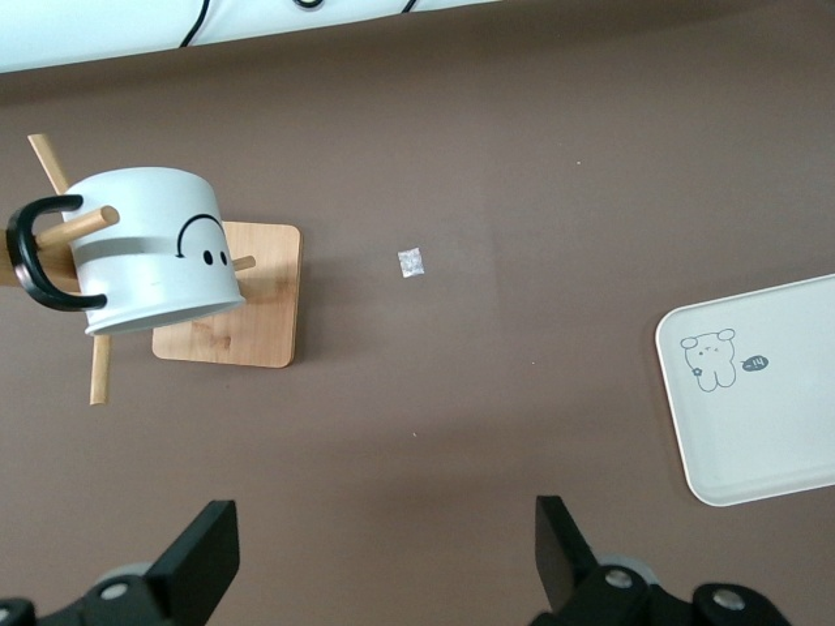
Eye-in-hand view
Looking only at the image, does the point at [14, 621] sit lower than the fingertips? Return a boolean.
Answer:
True
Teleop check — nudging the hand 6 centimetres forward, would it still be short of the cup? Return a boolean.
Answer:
True
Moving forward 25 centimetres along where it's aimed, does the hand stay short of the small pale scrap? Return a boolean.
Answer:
True
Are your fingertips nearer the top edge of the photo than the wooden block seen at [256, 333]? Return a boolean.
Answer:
False
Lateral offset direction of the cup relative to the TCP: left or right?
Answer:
Left
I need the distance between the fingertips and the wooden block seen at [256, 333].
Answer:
44.6 centimetres
